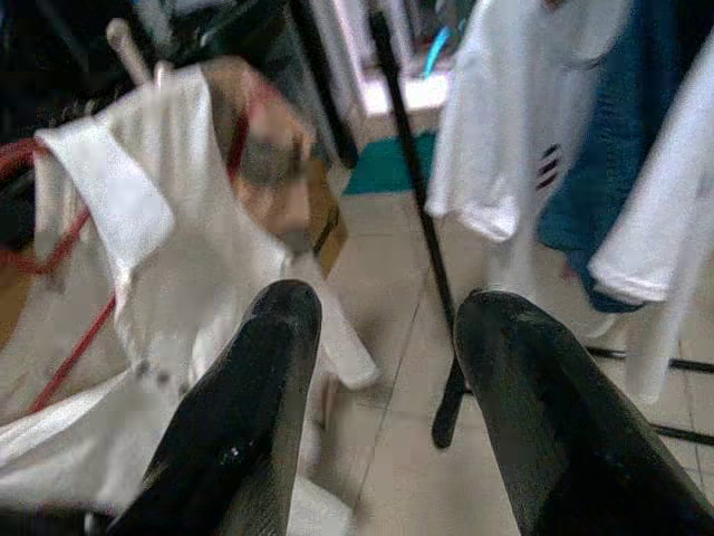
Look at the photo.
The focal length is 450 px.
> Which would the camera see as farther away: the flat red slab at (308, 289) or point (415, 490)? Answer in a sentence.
I'd need a view that shows the flat red slab, and this one doesn't.
> Find any shirt. Give the pixel, then the depth in cm.
(134, 268), 32 centimetres
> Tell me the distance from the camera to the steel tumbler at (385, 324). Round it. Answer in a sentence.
I don't see the steel tumbler anywhere in the frame.
